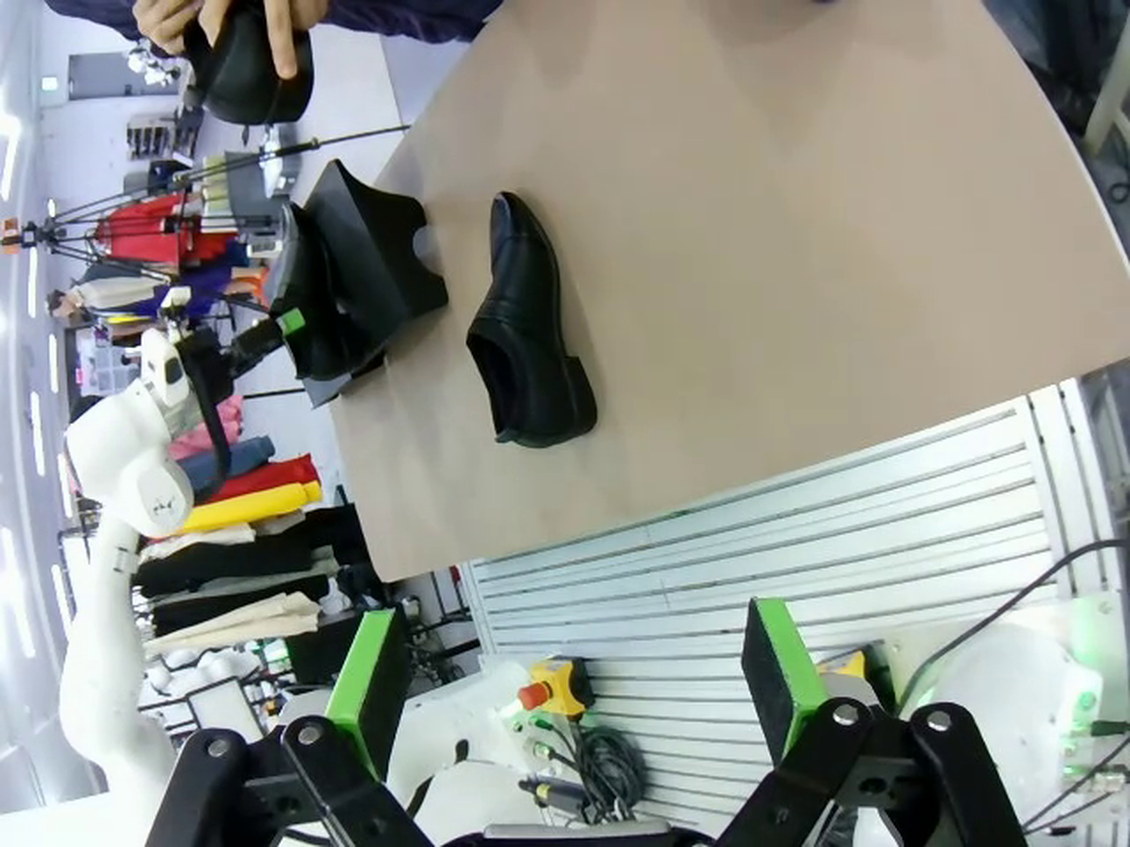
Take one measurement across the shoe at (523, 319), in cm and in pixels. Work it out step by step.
Real size ≈ 9.2 cm
Edge pixels: (468, 335), (558, 310)
Size in the image = sqrt((558 - 468)^2 + (335 - 310)^2) = 93 px
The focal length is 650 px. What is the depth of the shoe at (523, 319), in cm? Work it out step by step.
Depth = focal length * real size / size in the image = 650 * 9.2 / 93 = 64.3 cm
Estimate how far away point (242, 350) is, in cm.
72.5
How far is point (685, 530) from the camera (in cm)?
75.0
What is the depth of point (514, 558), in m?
1.05
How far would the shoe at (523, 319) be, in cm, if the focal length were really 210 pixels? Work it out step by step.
Depth = focal length * real size / size in the image = 210 * 9.2 / 93 = 20.8 cm
